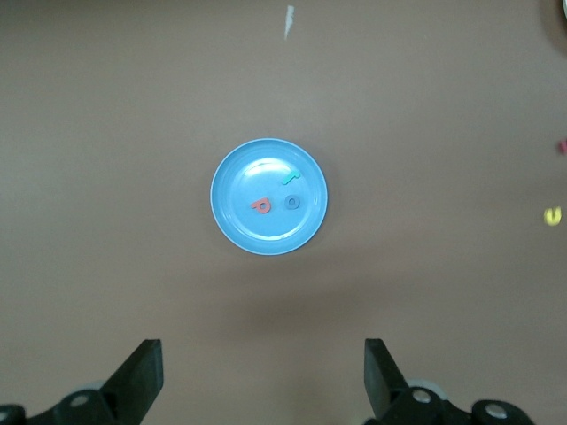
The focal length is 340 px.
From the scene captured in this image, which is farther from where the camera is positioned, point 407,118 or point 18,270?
point 18,270

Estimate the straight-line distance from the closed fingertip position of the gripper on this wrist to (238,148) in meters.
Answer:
0.45

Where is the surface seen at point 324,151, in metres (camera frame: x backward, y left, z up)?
(-0.590, -0.066, 0.111)

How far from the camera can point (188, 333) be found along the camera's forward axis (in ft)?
2.07

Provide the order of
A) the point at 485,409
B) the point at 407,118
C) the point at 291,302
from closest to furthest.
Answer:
the point at 485,409 < the point at 407,118 < the point at 291,302

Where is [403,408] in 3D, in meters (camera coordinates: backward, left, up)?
(-0.099, -0.034, -0.056)

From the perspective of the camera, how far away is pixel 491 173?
0.59 meters

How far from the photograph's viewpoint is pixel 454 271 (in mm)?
609

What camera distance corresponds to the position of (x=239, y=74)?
0.58 meters

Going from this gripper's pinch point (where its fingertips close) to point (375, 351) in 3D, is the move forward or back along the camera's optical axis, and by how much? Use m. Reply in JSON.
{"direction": "back", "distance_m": 0.030}

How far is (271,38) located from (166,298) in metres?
0.49

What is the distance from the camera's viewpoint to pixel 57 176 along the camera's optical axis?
60.2 cm

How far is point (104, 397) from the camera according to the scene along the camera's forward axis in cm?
10.8

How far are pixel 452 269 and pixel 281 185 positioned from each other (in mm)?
339

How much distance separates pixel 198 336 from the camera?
63.2 cm

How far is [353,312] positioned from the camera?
2.036 ft

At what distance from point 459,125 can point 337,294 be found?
360 millimetres

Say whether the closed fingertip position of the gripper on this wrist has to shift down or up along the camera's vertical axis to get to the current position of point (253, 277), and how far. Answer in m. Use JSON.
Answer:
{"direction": "down", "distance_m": 0.048}

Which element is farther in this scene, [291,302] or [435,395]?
[291,302]

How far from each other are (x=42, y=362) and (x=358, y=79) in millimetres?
773

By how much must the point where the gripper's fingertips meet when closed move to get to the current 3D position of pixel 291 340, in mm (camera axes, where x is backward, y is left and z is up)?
(-465, -19, -166)

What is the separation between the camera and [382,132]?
58.4cm

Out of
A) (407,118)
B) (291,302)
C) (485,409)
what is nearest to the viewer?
(485,409)

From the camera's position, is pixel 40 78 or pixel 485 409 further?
pixel 40 78

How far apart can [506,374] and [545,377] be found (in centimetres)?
7.1

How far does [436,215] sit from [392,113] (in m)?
0.19

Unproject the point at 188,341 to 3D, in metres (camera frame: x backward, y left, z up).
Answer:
(-0.633, 0.181, -0.232)
